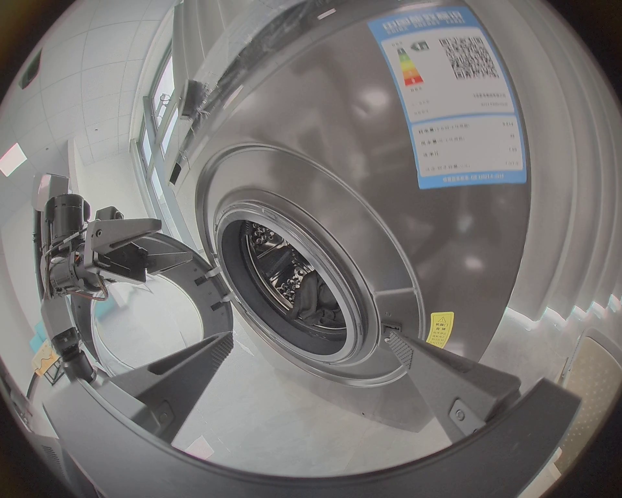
**Question:** Who is nearer to the camera, the point at x=293, y=122 or the point at x=436, y=122? Tell me briefly.
**Answer:** The point at x=436, y=122 is nearer.

**Question:** Which is more close to camera, the point at x=178, y=152 or the point at x=278, y=351? Tell me briefly.
**Answer:** The point at x=178, y=152 is closer.

**Question:** Which one is deeper in the image, the point at x=438, y=143 or the point at x=287, y=190? Tell me briefly.
**Answer:** The point at x=287, y=190 is further away.

